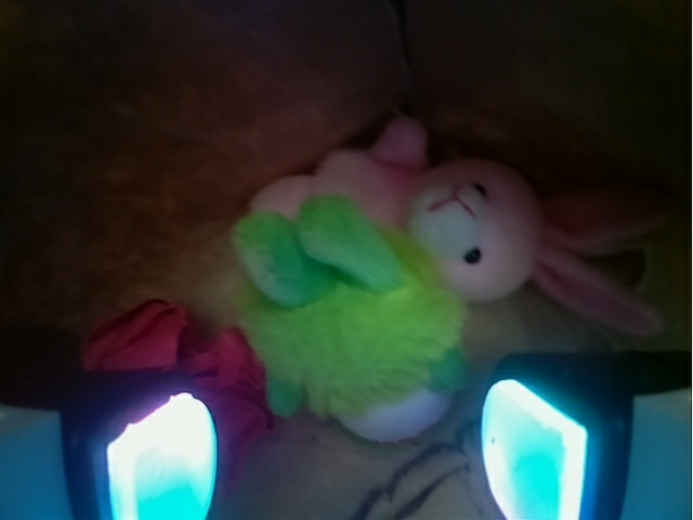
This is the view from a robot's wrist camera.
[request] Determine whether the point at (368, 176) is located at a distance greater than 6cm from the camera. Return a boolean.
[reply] true
